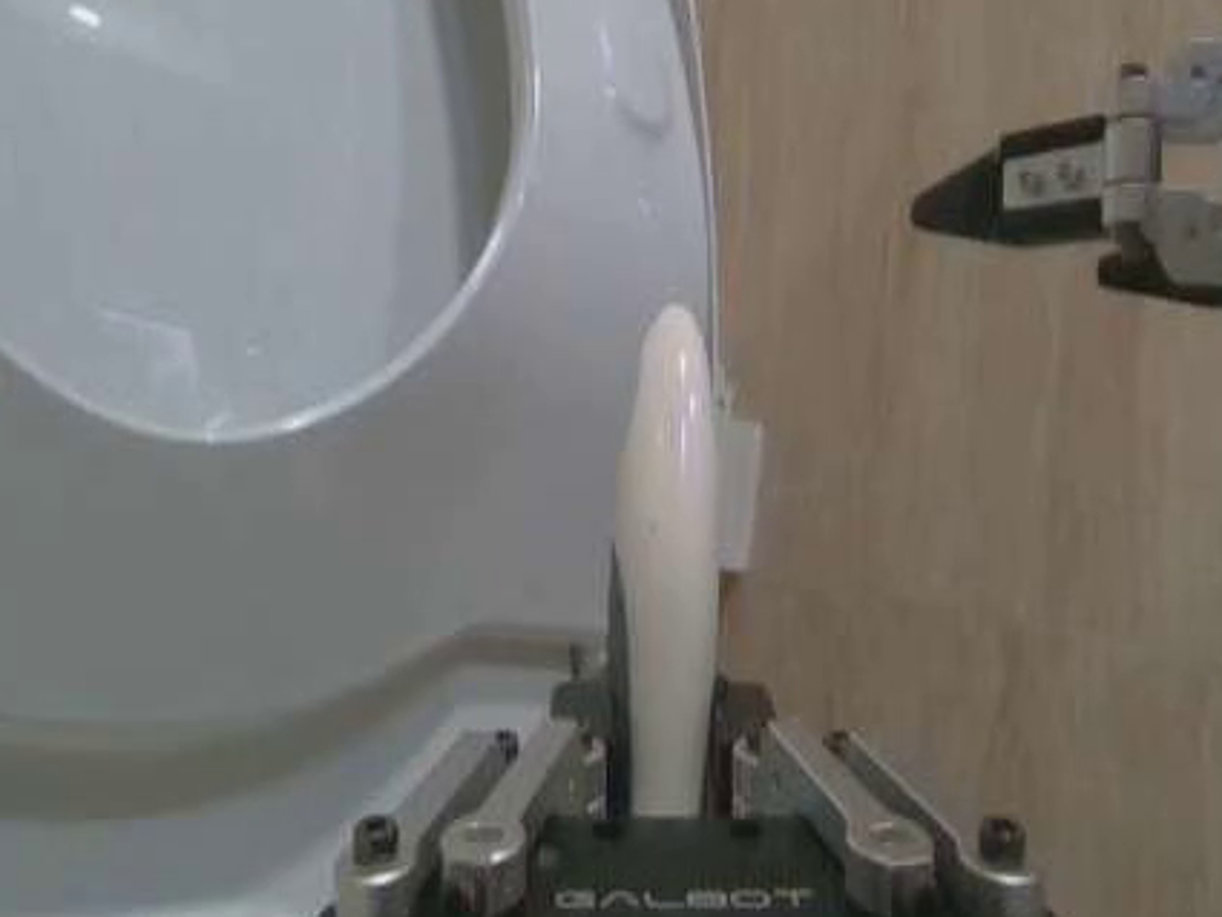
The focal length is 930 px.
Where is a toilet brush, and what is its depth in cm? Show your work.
Pixel: (665, 550)
Edge pixels: (616, 563), (717, 561)
Size in the image = sqrt((717 - 616)^2 + (563 - 561)^2) = 101 px
Actual size: about 1.8 cm
Distance = focal length * actual size / size in the image = 930 * 1.8 / 101 = 16.6 cm
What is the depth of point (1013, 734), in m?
0.597
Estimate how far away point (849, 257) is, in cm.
65.9
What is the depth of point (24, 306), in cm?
25.1
